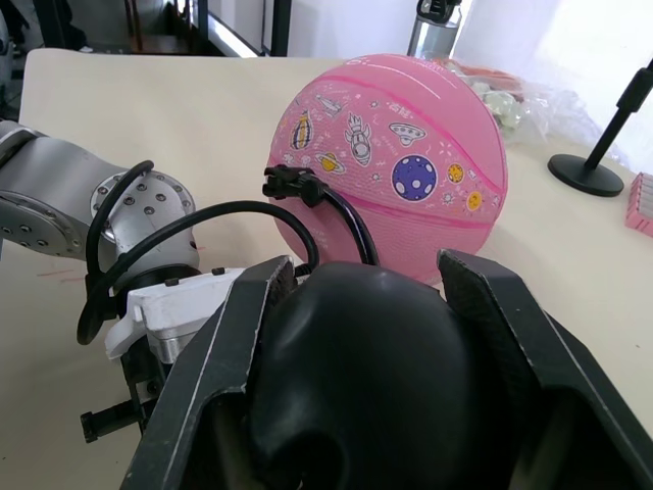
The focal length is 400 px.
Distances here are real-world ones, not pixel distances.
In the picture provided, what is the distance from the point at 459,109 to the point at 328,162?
0.282 feet

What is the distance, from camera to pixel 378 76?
0.240m

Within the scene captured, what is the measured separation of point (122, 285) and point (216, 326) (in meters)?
0.165

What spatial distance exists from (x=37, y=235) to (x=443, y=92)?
0.806 feet

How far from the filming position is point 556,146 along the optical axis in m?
0.643

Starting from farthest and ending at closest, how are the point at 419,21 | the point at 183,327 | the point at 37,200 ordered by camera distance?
1. the point at 419,21
2. the point at 37,200
3. the point at 183,327

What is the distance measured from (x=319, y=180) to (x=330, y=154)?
1.11 inches

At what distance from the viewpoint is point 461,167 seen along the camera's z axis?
22.7 centimetres

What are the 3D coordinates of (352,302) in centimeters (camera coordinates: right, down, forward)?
(0.4, 1.0, 6.7)

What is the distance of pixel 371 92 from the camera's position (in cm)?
23.0

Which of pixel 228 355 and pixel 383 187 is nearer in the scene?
pixel 228 355

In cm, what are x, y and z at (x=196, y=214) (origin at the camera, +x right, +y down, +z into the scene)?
(-6.5, -1.4, 19.4)

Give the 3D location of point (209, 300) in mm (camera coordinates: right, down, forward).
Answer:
(-50, 24, 164)

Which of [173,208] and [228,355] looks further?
[173,208]

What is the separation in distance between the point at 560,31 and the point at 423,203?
747 millimetres

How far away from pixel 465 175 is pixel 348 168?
6.8cm

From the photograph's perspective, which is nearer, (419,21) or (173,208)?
(173,208)

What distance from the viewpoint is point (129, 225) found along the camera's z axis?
0.215m

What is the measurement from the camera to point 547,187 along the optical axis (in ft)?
1.757

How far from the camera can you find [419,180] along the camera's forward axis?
0.220 m

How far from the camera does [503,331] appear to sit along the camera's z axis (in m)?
0.063

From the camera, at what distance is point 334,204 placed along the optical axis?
0.197 meters

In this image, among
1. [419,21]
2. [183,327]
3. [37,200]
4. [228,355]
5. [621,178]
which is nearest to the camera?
[228,355]
